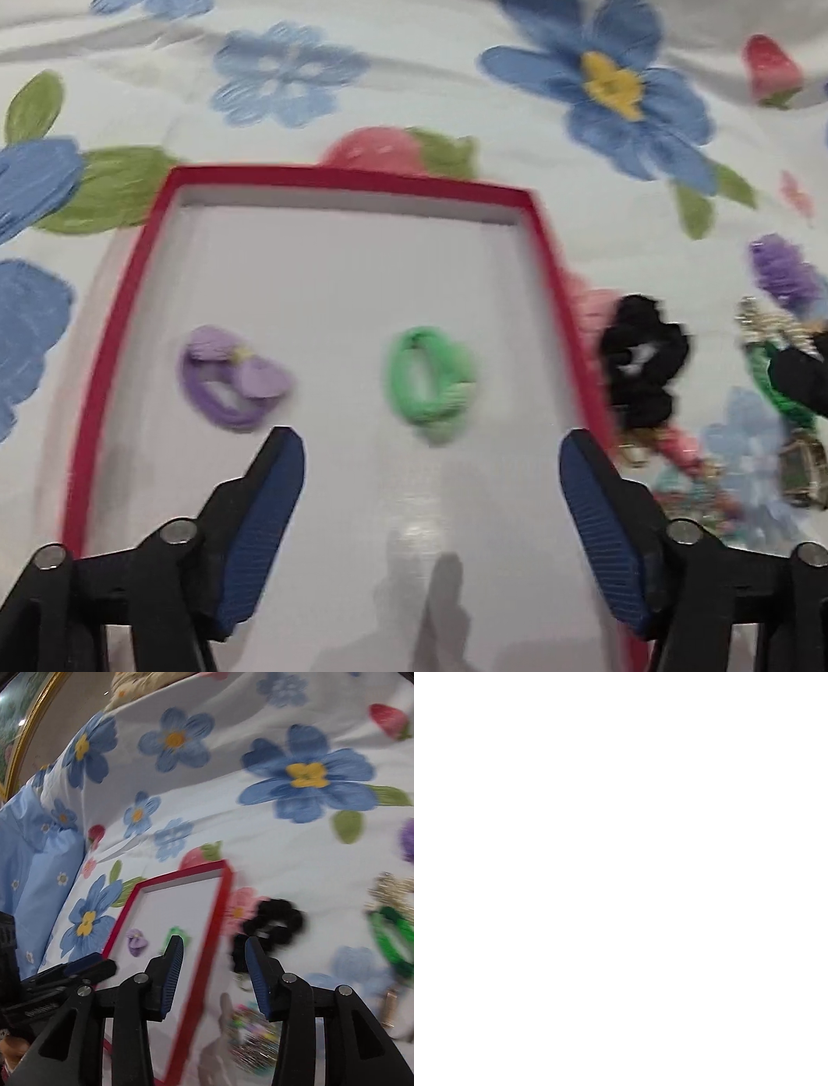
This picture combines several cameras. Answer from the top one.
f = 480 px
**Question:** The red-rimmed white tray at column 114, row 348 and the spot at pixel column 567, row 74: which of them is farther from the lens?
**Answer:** the spot at pixel column 567, row 74

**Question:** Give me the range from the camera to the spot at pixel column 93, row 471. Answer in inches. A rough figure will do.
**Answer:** roughly 6 inches

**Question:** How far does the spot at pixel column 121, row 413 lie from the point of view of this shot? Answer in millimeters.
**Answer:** roughly 178 millimeters

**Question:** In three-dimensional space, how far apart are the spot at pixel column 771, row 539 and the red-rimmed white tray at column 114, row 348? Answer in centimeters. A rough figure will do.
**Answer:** roughly 36 centimeters

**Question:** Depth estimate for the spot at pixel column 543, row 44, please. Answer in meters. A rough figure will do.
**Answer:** roughly 0.38 meters

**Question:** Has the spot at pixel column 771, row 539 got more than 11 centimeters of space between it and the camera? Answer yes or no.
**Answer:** yes

